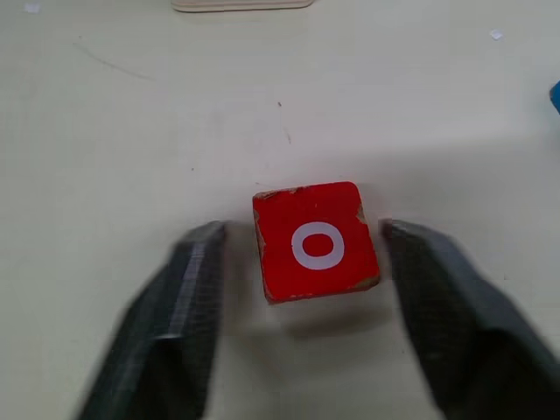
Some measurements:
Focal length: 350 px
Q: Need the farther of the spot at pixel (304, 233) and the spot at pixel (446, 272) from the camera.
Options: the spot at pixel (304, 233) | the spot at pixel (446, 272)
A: the spot at pixel (304, 233)
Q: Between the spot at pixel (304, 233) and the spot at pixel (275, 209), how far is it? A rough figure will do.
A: 1 centimeter
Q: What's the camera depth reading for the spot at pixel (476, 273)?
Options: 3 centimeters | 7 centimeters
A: 7 centimeters
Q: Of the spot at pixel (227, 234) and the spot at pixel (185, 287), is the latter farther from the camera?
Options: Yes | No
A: No
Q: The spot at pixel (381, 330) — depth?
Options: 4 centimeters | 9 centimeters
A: 9 centimeters
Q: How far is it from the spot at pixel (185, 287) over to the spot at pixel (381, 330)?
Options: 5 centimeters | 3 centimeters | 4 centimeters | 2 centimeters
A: 5 centimeters
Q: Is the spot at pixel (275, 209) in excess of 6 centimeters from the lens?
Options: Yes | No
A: Yes
